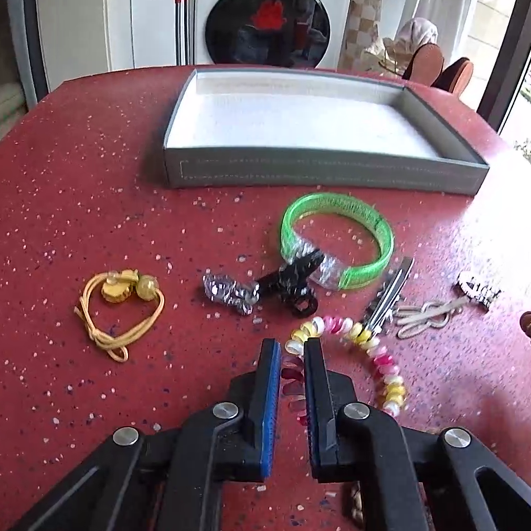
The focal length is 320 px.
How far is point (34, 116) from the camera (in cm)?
32.8
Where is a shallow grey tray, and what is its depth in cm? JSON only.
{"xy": [241, 127], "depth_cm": 30.4}
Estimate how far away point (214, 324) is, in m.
0.168
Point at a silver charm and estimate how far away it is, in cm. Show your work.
Position in the image: (220, 287)
Edges: (204, 288), (258, 300)
Apparent size = sqrt((258 - 204)**2 + (300 - 288)**2) = 55 px
True size ~ 3.1 cm
Distance from the camera = focal length * true size / apparent size = 320 * 3.1 / 55 = 18.0 cm
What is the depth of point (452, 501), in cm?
4.8
